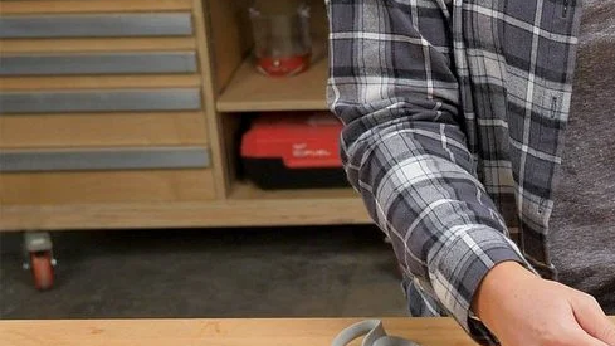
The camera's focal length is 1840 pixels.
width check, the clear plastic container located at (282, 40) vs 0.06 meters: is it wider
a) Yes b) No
a
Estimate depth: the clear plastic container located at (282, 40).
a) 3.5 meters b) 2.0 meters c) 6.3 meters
a
